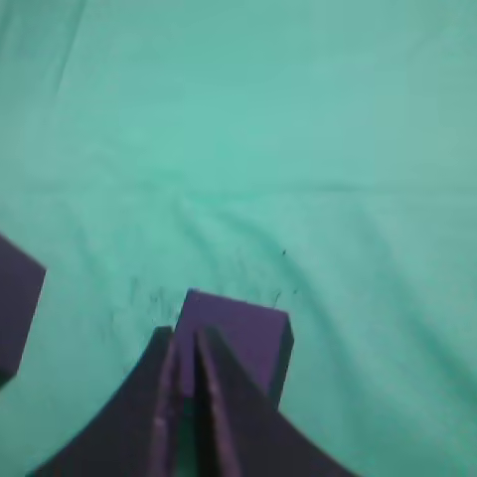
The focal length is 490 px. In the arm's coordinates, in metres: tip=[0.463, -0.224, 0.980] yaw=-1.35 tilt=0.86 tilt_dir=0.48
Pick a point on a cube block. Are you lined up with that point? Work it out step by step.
Cube block: at (238, 328)
Spot straight below the gripper: (253, 370)
Error right in the image ≈ -0.007 m
Error up in the image ≈ 0.021 m
Image right, in the arm's axes = (cos(yaw), sin(yaw)) = (cos(-1.35), sin(-1.35)) = (0.219, -0.976)
Image up, in the arm's axes = (-sin(yaw), cos(yaw)) = (0.976, 0.219)
Move = error right × image right + error up × image up = -0.007 × (0.219, -0.976) + 0.021 × (0.976, 0.219) = (0.019, 0.011) m
Goal = tip + move = (0.463, -0.224) + (0.019, 0.011) = (0.482, -0.213) m
Distance to move = √(0.019² + 0.011²) = 0.022 m
Lined up (within 0.02 m)? 0.022 ≥ 0.02, so no
